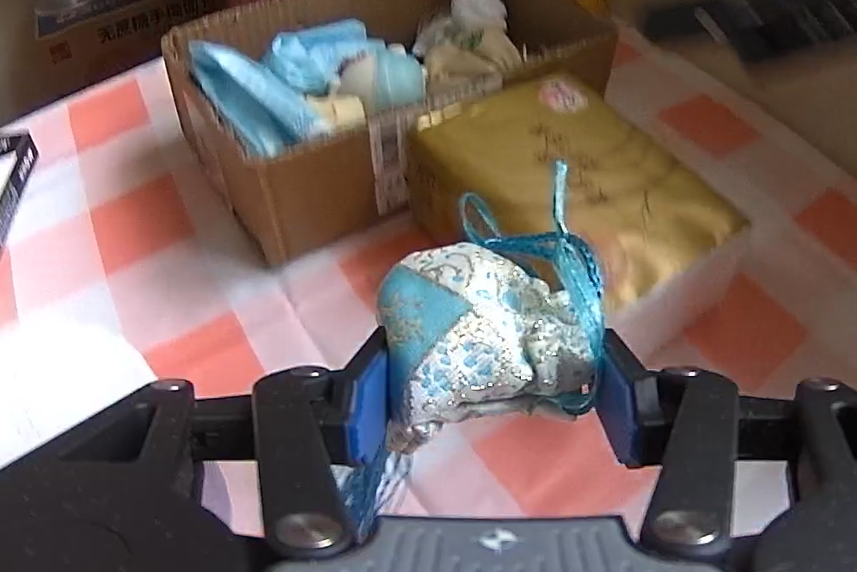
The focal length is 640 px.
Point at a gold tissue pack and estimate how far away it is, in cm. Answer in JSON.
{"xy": [664, 238], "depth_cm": 24.7}
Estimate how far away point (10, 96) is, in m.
0.983
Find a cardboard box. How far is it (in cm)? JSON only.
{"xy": [311, 196], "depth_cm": 27.9}
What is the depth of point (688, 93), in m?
0.432
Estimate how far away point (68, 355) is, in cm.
17.6
